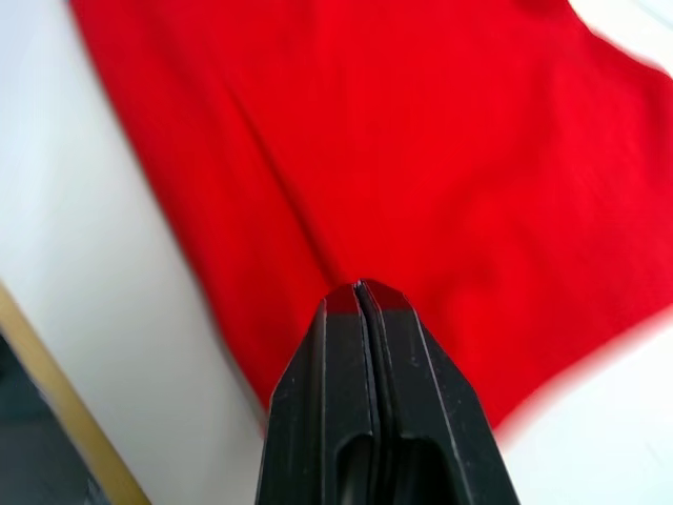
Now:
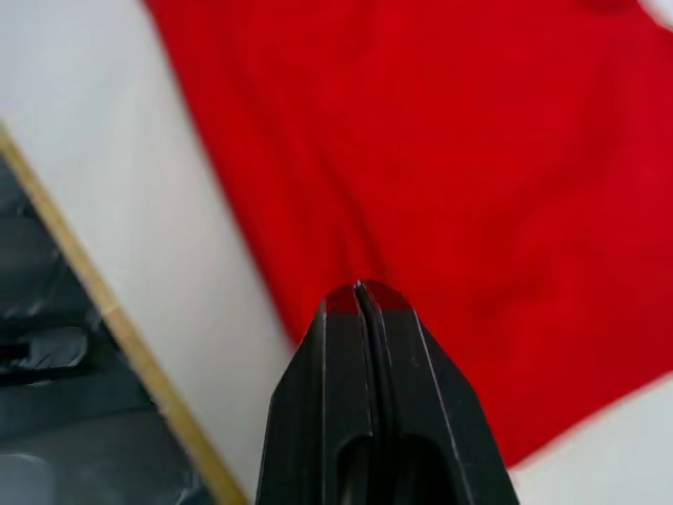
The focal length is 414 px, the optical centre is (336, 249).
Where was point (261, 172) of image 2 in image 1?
[201, 154]
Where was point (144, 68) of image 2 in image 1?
[69, 34]
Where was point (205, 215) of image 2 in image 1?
[133, 199]
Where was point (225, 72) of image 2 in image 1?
[165, 45]
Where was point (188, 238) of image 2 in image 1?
[111, 224]
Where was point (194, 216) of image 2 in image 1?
[119, 199]
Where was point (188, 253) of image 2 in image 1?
[110, 241]
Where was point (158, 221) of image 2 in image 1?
[75, 204]
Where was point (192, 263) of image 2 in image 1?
[115, 253]
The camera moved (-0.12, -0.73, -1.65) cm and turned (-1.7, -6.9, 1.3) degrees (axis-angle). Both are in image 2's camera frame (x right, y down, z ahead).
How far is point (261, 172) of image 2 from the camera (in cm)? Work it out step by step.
In image 1: (201, 154)
Lens distortion: small
Without the rotation = (201, 154) rotated by (1.7, 6.9, -1.3) degrees = (251, 147)
Shift in y = 147 - 172 = -25 px
Pixels from centre = 147 - 249 = -102 px
Depth = (focal length × move down - pixels from centre × move ahead) / shift = (414 × (-0.73) - (-102) × (-1.65)) / (-25) = (-302.22 - 168.3) / (-25) = -470.52 / (-25) = 18.8 cm
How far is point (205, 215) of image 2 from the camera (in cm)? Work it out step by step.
In image 1: (133, 199)
Lens distortion: small
Without the rotation = (133, 199) rotated by (1.7, 6.9, -1.3) degrees = (190, 193)
Shift in y = 193 - 215 = -22 px
Pixels from centre = 193 - 249 = -56 px
Depth = (focal length × move down - pixels from centre × move ahead) / shift = (414 × (-0.73) - (-56) × (-1.65)) / (-22) = (-302.22 - 92.4) / (-22) = -394.62 / (-22) = 17.9 cm
